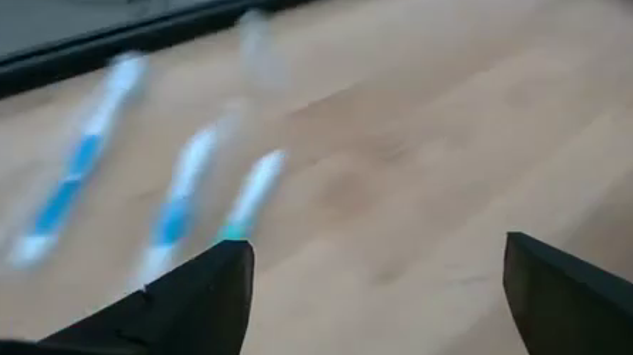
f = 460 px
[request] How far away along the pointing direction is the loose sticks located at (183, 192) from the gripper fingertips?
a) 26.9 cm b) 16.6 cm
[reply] b
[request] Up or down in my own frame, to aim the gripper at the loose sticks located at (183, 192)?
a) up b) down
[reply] b
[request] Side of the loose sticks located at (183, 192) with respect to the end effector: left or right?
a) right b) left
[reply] b
